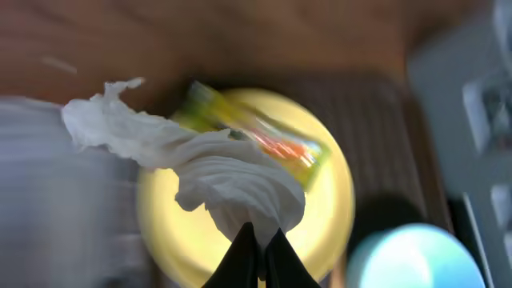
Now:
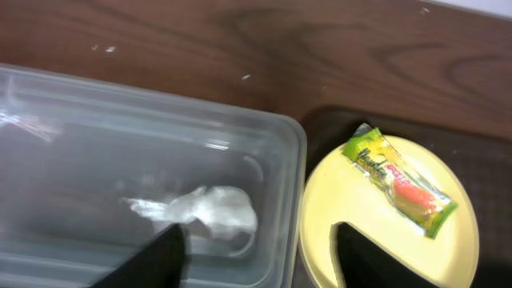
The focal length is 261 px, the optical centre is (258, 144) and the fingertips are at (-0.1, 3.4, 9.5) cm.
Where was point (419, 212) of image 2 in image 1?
[292, 168]
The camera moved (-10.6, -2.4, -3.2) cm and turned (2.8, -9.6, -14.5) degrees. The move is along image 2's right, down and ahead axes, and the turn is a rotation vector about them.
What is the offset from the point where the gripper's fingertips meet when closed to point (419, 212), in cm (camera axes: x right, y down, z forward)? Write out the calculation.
Match in image 1: (292, 168)
Lens distortion: small
With the camera's turn undone = (292, 168) rotated by (-2.8, 9.6, 14.5) degrees = (329, 196)
Disparity in x = 329 − 419 = -90 px
Pixels from centre = 329 − 258 = 71 px
Depth = (focal length × move right − pixels from centre × move ahead) / disparity = (261 × (-10.6) − 71 × (-3.2)) / (-90) = (-2766.6 − (-227.2)) / (-90) = -2539.4 / (-90) = 28.2 cm
Right of the camera ≈ 17.7 cm
Down from the camera ≈ 7.4 cm
Offset = (right, down, depth) − fingertips = (17.7, 7.4, 28.2) − (-0.1, 3.4, 9.5) = (17.8, 4.0, 18.7) cm
Would closing now pinch that exact spot? no
